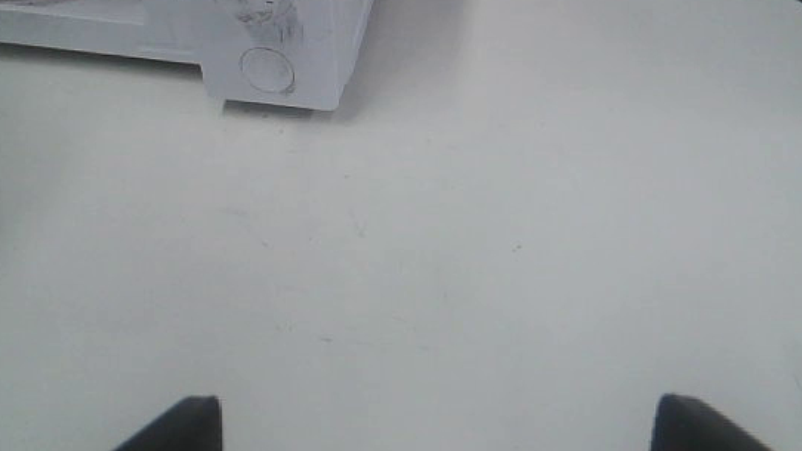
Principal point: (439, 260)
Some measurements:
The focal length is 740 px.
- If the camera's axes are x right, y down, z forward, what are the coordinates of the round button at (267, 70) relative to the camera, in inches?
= -4.5, -4.9, 19.5
